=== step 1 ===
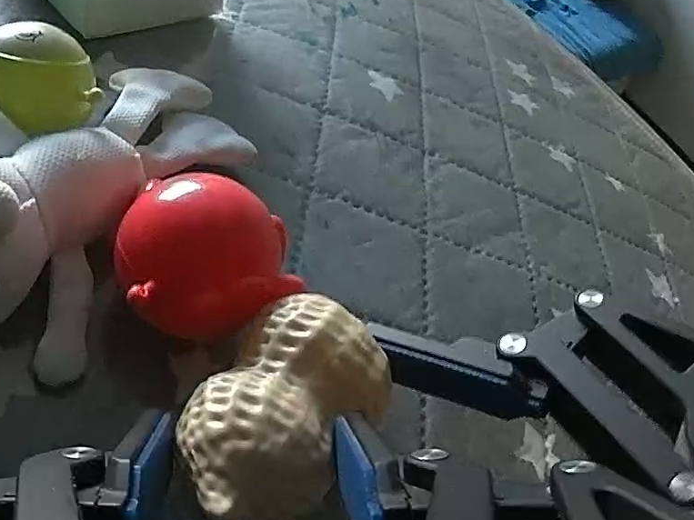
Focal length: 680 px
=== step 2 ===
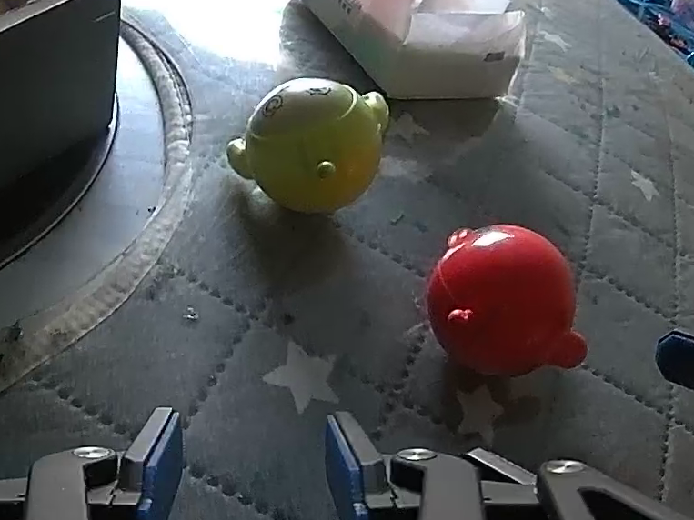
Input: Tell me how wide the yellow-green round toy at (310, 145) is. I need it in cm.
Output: About 4.8cm.
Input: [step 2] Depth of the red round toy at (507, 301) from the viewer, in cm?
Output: About 19.0cm.
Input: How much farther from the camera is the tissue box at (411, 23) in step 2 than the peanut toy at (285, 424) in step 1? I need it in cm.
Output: 14.1cm.
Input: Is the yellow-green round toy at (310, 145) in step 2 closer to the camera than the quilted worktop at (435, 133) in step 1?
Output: Yes.
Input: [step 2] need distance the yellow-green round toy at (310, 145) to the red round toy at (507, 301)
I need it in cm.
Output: About 8.2cm.
